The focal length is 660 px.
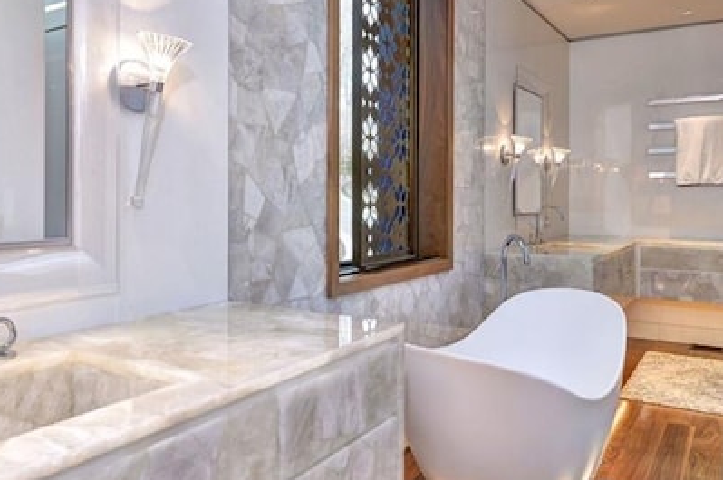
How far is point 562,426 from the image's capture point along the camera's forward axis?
2023 mm

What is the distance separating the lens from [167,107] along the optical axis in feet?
6.38

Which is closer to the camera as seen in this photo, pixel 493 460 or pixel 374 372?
pixel 374 372

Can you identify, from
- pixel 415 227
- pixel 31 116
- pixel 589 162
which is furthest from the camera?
pixel 589 162

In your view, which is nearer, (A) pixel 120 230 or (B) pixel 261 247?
(A) pixel 120 230

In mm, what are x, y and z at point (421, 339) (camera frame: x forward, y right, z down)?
(2995, 264, 451)

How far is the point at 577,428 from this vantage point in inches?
80.7

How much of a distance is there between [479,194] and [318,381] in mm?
2912

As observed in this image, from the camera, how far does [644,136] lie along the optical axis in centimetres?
607

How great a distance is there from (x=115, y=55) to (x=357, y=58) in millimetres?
1620

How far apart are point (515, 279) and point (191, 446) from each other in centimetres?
341

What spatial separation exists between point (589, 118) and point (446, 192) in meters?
3.10

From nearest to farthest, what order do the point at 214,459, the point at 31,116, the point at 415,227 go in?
the point at 214,459 < the point at 31,116 < the point at 415,227

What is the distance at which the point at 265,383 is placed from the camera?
1249mm

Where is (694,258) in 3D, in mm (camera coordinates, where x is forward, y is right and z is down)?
(5380, 2576, 151)

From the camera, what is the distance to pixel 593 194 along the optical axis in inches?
244

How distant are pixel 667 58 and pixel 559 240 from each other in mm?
1840

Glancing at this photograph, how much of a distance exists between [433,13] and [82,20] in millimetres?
2465

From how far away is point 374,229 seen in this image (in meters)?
3.37

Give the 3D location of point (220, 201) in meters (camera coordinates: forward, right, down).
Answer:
(2.15, -0.46, -0.12)

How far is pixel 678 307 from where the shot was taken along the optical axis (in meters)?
5.92

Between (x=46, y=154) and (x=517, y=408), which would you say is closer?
(x=46, y=154)

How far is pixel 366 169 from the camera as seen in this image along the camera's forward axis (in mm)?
3303
